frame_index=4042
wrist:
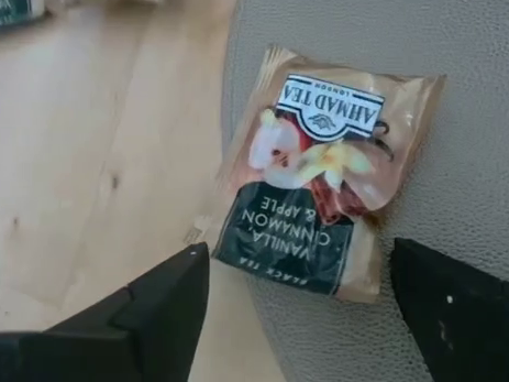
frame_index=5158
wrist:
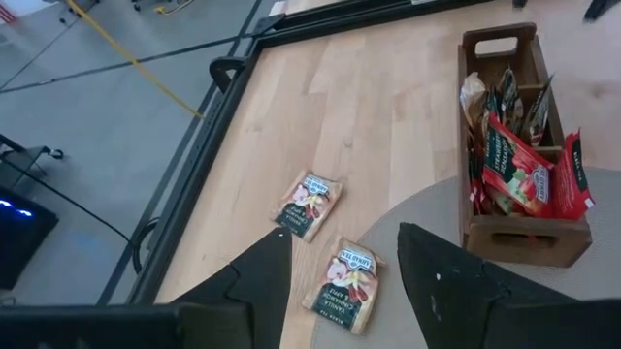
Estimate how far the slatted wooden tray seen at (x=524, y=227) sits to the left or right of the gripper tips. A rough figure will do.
13 centimeters right
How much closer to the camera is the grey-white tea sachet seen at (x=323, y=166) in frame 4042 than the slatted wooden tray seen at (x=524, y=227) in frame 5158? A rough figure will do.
11 centimeters
